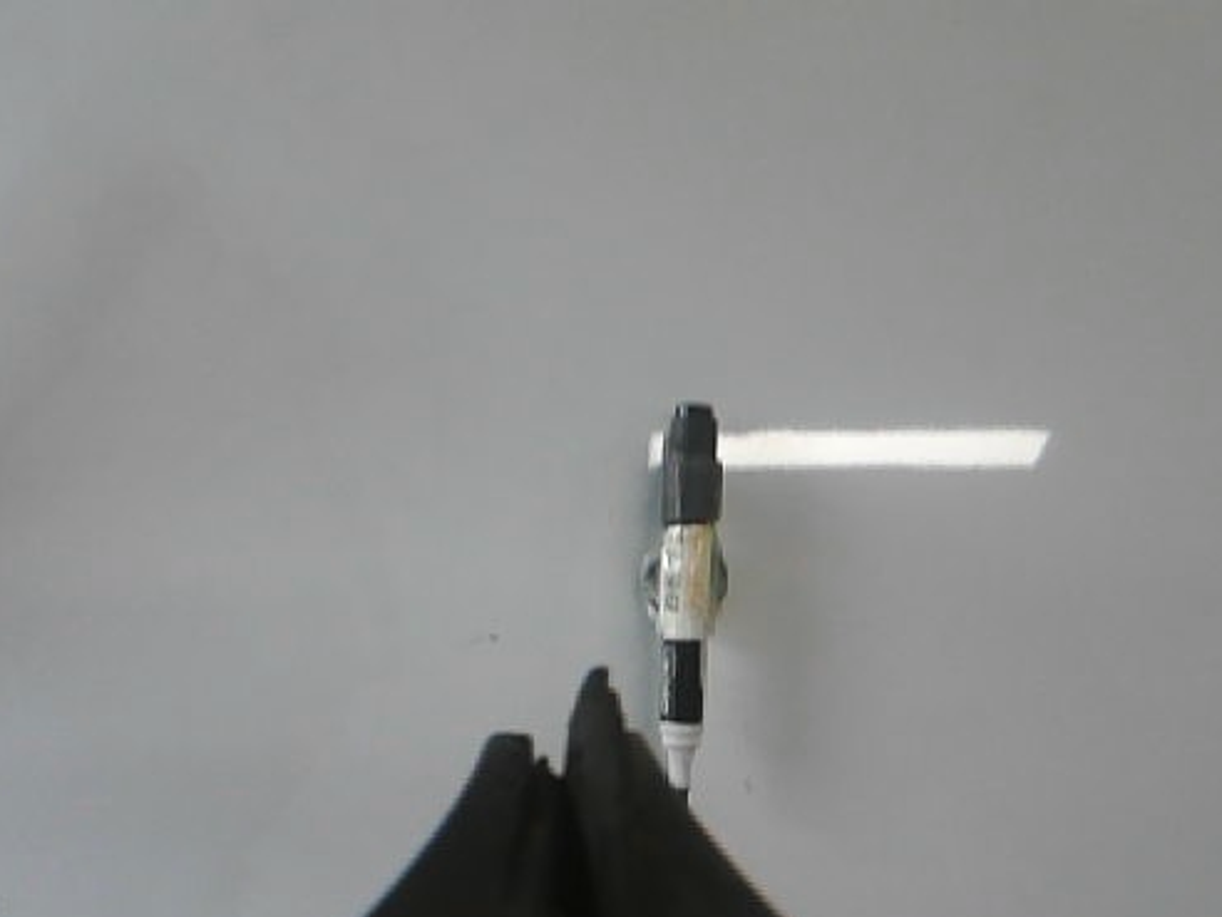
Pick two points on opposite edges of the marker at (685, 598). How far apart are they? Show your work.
Actual span ≈ 2.3 cm
Opposite edges: (656, 598), (721, 598)
Apparent span = 721 - 656 = 65 px
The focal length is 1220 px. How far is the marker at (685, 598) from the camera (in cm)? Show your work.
Depth = focal length * actual span / apparent span = 1220 * 2.3 / 65 = 43.2 cm
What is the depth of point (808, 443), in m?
0.423
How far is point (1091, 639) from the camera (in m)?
0.422
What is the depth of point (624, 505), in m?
0.424
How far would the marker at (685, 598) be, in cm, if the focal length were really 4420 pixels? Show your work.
Depth = focal length * actual span / apparent span = 4420 * 2.3 / 65 = 156.4 cm
